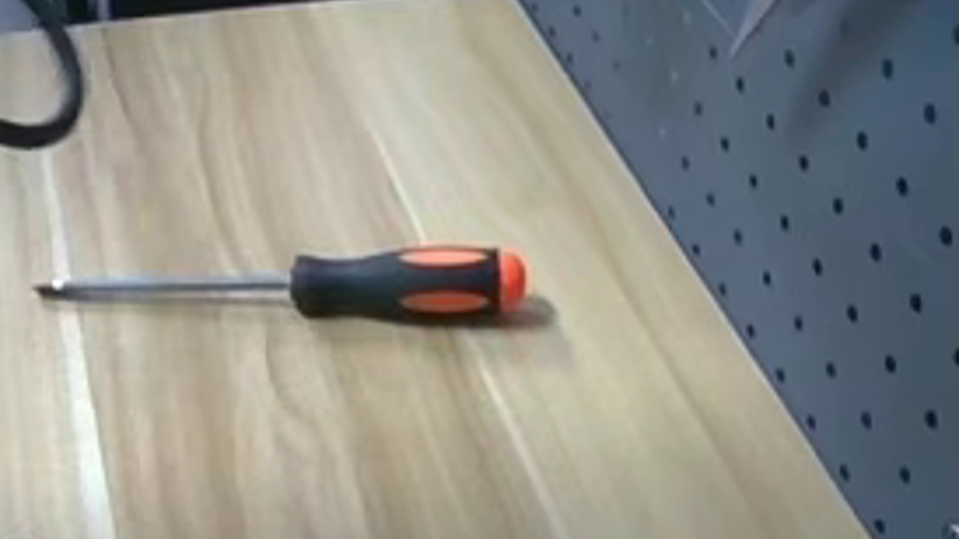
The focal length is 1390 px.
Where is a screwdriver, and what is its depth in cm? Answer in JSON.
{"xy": [432, 281], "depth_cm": 49.0}
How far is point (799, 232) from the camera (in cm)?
44.6
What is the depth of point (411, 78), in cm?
61.7
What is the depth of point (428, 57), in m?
0.629
